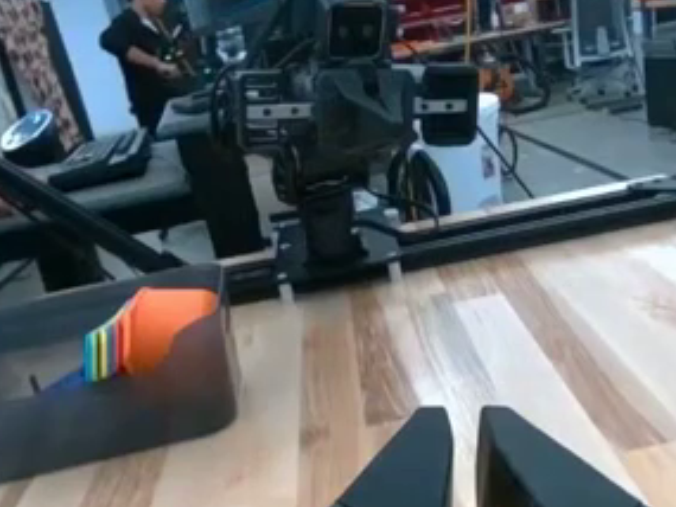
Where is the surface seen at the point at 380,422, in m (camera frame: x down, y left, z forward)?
(0.111, -0.029, 0.496)

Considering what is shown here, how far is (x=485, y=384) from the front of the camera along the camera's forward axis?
1.671 feet

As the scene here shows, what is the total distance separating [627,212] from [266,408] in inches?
18.22

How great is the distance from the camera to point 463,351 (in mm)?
566

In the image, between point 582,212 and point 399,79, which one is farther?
point 582,212

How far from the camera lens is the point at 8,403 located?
0.498 m

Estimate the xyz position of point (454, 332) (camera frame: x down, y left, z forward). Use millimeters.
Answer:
(64, -93, 604)

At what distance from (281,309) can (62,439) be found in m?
0.266

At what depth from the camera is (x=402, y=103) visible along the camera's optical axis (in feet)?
1.963

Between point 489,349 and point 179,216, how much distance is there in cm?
81.1

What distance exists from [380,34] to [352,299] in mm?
246

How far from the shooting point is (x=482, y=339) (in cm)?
57.9

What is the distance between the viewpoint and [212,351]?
51.6cm

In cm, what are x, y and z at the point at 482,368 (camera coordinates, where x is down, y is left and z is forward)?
(8.1, -10.3, 53.3)

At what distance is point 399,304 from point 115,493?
304 millimetres

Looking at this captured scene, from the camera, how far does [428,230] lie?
847mm

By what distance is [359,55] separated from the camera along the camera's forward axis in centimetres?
59.1

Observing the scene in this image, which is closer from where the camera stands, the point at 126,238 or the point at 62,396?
the point at 62,396

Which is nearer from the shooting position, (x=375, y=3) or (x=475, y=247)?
(x=375, y=3)

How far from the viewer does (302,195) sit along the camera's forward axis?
0.728 metres

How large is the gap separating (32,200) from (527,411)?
54.3 cm
